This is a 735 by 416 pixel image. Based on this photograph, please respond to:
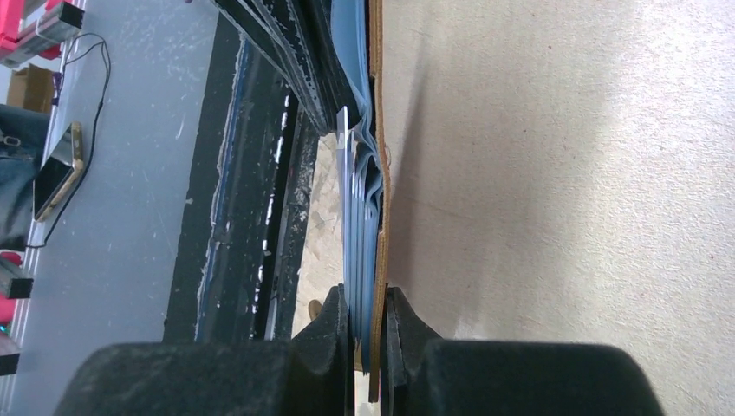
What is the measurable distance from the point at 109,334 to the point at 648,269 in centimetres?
46.6

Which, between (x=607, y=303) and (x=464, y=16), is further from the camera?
(x=464, y=16)

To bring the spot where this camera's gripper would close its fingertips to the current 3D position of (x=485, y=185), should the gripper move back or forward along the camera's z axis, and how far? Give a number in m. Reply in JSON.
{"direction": "forward", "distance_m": 0.035}

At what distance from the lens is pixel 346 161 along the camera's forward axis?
0.363 feet

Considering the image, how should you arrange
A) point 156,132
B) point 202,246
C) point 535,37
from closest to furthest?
point 535,37 → point 202,246 → point 156,132

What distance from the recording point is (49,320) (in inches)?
19.46

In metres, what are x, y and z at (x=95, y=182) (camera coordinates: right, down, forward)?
(-0.345, -0.038, 0.461)

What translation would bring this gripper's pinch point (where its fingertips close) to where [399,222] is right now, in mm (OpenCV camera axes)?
(16, -21, 62)

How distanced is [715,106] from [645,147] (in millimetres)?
25

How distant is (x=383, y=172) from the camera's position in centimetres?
10.6

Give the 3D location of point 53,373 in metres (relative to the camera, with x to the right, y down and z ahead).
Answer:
(-0.400, 0.199, 0.463)

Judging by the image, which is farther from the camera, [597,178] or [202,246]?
[202,246]

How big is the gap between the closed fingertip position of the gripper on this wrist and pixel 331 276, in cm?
9.1

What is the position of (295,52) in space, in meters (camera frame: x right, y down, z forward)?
(-0.026, -0.053, 0.124)

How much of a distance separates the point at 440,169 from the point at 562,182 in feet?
0.197

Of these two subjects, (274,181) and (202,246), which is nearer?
(274,181)

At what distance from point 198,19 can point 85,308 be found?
34.9cm

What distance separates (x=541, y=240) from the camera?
16.6 cm

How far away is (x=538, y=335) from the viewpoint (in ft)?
0.531

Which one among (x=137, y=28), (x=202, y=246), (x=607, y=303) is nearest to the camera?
(x=607, y=303)

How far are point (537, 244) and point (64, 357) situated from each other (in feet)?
1.815

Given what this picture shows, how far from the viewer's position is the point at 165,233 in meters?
0.346

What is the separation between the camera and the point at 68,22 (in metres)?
0.568

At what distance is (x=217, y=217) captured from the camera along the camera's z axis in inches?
11.94

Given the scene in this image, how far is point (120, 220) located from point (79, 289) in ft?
0.413

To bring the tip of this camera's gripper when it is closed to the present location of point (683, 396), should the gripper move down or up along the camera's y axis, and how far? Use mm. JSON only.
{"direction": "down", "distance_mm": 39}

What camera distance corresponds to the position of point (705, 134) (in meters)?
0.137
